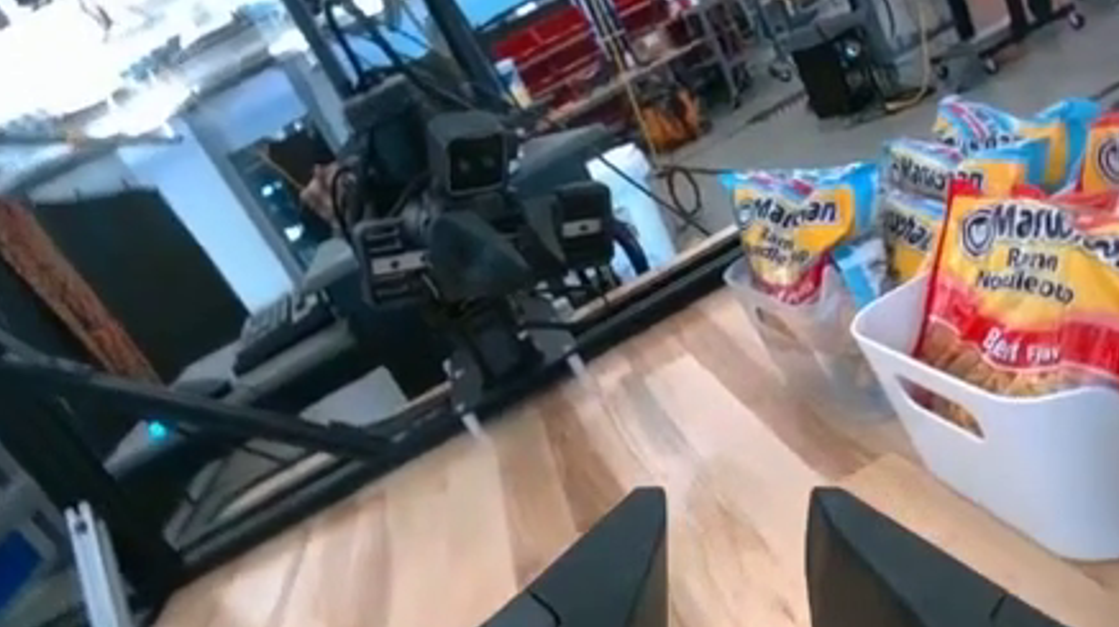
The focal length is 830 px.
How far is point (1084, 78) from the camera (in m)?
2.95
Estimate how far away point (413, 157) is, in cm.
59.3
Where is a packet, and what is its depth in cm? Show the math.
Location: (800, 208)
Edges: (798, 170), (807, 303)
Apparent size = √((807 − 798)² + (303 − 170)²) = 133 px
Actual size ≈ 7.5 cm
Distance = focal length × actual size ÷ apparent size = 830 × 7.5 ÷ 133 = 46.8 cm
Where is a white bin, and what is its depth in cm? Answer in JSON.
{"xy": [823, 367], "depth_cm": 47.7}
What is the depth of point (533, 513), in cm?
49.7
